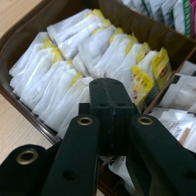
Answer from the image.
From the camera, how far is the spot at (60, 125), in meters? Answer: Around 0.143 m.
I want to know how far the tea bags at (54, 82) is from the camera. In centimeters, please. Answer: I'd say 15.5 cm.
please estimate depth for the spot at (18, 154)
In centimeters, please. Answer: Its depth is about 6.1 cm.
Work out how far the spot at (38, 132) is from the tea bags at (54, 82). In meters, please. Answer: 0.058 m or so.
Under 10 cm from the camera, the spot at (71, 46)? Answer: Nope.
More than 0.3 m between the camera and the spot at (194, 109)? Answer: Nope.
